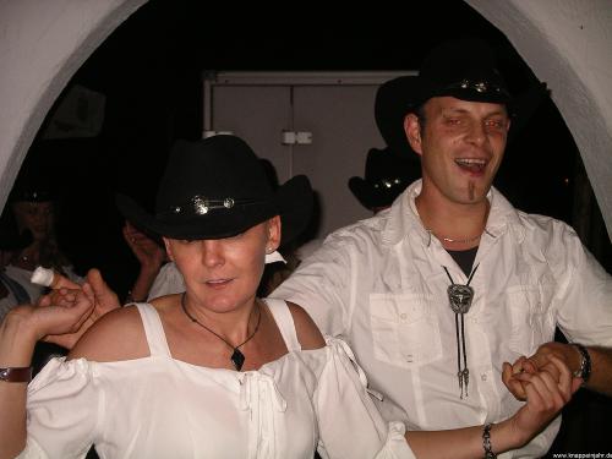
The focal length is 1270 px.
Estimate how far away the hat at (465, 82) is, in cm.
220.0
